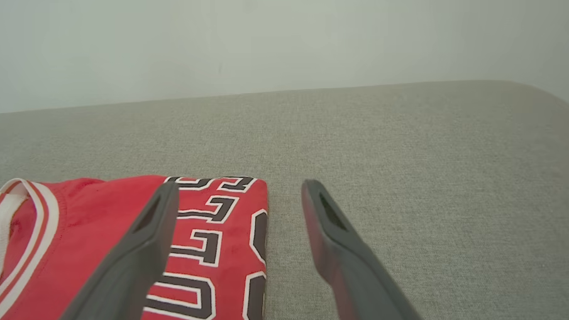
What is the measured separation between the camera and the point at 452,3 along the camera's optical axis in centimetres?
53.8

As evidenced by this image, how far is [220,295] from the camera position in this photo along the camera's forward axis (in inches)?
6.80

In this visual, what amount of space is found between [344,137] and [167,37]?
42.7 cm

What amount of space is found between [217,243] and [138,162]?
0.541 feet

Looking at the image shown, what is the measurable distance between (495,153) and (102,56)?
2.171ft

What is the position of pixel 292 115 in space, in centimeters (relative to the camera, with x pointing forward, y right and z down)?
(37.7, 0.9, -5.3)

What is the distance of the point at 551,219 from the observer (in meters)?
0.234

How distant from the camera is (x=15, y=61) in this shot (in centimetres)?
60.3

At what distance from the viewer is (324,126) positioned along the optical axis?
35.1 centimetres

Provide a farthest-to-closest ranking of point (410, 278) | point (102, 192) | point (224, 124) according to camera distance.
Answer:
point (224, 124)
point (102, 192)
point (410, 278)

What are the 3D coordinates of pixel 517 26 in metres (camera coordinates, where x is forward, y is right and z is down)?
(0.552, 0.382, -0.220)

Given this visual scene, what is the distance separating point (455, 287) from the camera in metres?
0.194

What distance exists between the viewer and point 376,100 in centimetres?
40.7

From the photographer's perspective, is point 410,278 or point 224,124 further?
point 224,124

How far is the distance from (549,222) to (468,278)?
0.285 ft

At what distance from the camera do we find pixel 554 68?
1.920 feet

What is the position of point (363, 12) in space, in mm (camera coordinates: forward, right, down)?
(548, 130, -246)

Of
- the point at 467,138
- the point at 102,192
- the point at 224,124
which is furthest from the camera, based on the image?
the point at 224,124

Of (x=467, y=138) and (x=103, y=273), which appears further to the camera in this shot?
(x=467, y=138)

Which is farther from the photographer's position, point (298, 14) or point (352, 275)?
point (298, 14)

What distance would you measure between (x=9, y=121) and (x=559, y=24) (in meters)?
0.906

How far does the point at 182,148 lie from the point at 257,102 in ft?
0.453

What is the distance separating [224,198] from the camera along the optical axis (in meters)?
0.226
